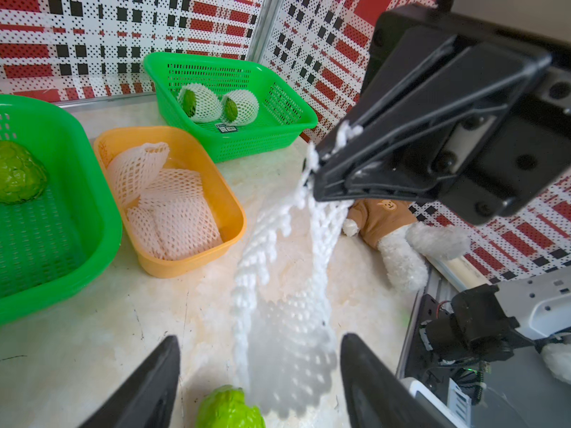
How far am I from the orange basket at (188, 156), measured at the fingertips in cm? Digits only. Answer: 40.5
